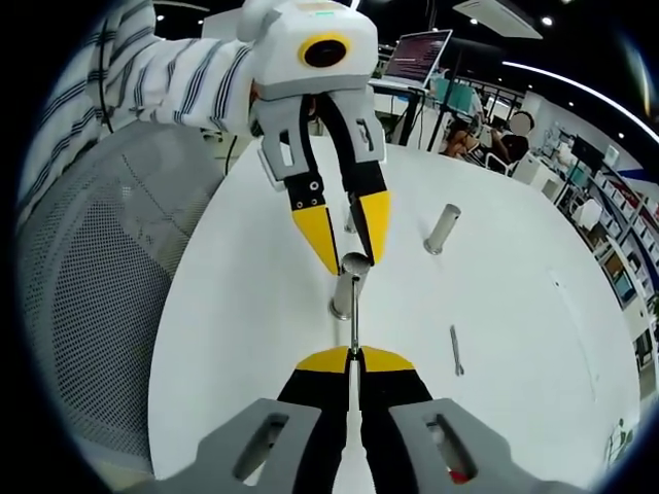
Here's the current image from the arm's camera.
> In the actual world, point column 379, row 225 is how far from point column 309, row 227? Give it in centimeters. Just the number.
4.4
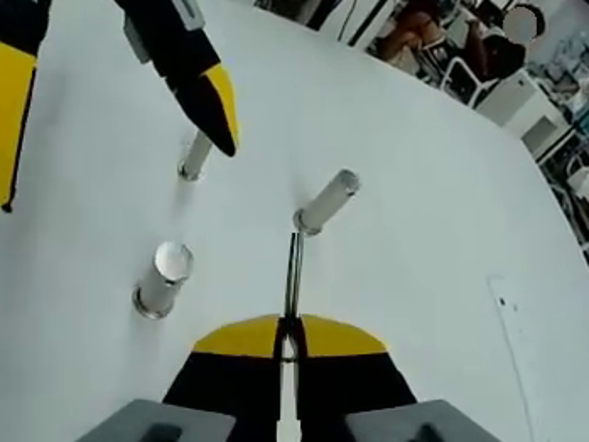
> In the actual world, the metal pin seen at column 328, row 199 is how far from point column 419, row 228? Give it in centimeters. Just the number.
16.5
